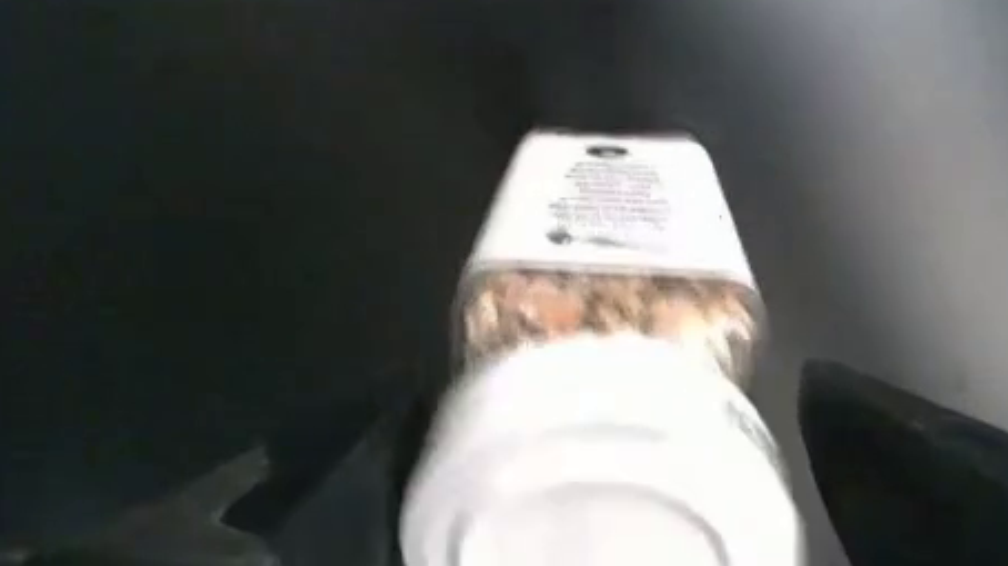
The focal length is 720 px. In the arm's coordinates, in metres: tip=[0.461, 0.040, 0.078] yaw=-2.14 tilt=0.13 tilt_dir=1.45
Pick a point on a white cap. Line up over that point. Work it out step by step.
White cap: at (598, 524)
Spot straight below the gripper: (624, 390)
Offset right in the picture ≈ -0.001 m
Offset up in the picture ≈ 0.010 m (measured in the arm's xy plane; from this camera angle, the point appears below the landing spot)
Picture right, in the arm's axes = (cos(yaw), sin(yaw)) = (cos(-2.14), sin(-2.14)) = (-0.539, -0.842)
Picture up, in the arm's axes = (-sin(yaw), cos(yaw)) = (0.842, -0.539)
Move = offset right * picture right + offset up * picture up = -0.001 * (-0.539, -0.842) + 0.010 * (0.842, -0.539) = (0.009, -0.005) m
New position = tip + move = (0.461, 0.040) + (0.009, -0.005) = (0.470, 0.035) m
Distance to move = sqrt(0.009^2 + (-0.005)^2) = 0.010 m
Already lined up (within 0.02 m)? 0.010 < 0.02, so yes
